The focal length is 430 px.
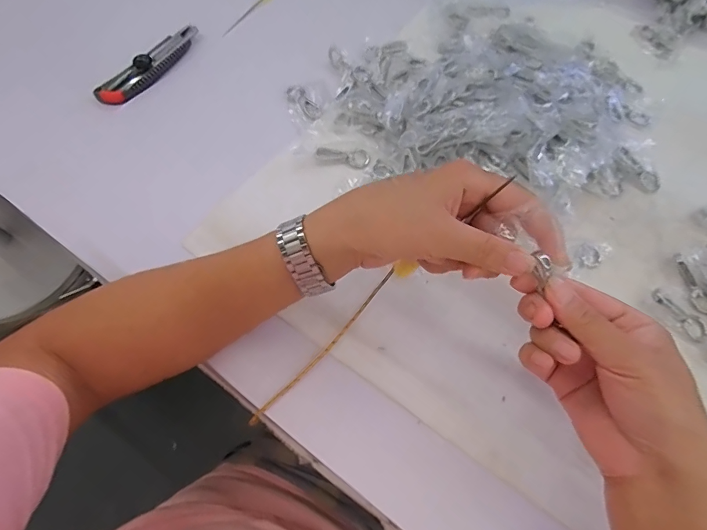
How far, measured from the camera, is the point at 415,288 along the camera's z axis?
14.76 inches

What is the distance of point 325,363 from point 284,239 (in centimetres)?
11.9

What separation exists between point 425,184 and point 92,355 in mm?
262

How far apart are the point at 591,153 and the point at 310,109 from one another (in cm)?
29.9

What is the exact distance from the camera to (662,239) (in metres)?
0.417

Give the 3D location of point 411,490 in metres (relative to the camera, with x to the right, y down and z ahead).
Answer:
(0.050, 0.197, 0.371)

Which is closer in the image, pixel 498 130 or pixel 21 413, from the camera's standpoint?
pixel 21 413

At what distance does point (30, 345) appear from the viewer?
310 millimetres

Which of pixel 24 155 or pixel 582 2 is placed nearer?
pixel 582 2

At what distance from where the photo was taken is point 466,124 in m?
0.418

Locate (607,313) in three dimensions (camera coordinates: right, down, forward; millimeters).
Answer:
(168, 32, 282)

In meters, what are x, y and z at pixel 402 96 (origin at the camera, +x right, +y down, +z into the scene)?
(0.054, -0.187, 0.473)

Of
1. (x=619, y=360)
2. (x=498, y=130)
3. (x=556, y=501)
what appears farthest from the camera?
(x=498, y=130)

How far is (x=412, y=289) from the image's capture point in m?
0.374

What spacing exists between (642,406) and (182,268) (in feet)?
1.016

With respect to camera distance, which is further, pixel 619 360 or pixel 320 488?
pixel 320 488

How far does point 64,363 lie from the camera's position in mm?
300

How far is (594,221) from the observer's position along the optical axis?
424mm

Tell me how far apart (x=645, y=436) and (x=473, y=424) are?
0.122 m

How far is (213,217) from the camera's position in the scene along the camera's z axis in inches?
17.45

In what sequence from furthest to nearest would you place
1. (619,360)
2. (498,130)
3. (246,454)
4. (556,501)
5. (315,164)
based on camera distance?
(246,454) > (315,164) > (498,130) > (556,501) > (619,360)

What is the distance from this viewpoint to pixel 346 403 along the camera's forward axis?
369 millimetres

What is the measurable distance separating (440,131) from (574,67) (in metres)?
0.214
